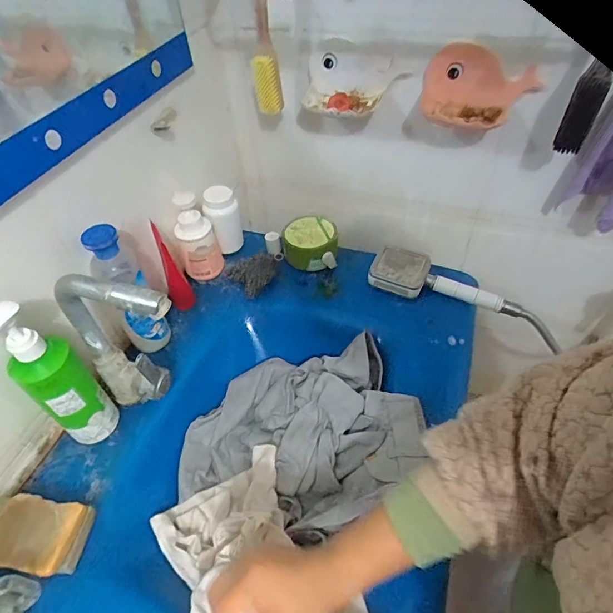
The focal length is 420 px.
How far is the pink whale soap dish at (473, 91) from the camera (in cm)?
61.4
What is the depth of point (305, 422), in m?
0.57
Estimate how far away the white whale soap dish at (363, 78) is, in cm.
65.6
